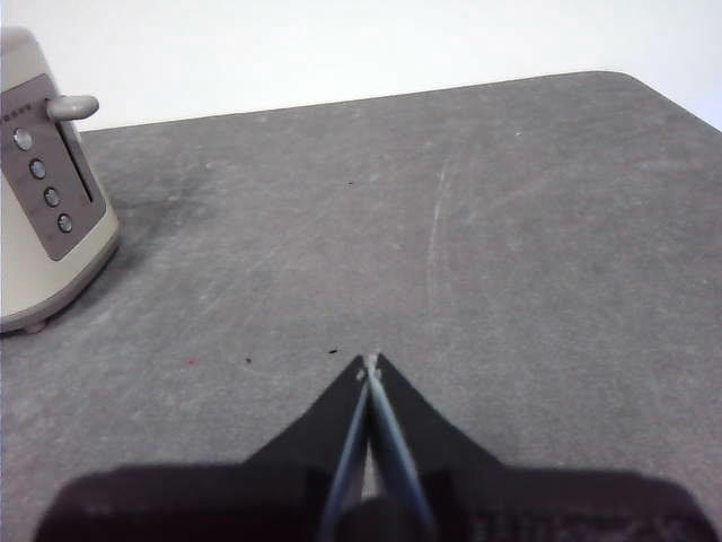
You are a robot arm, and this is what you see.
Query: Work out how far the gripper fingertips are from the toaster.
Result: 32.4 cm from the fingertips.
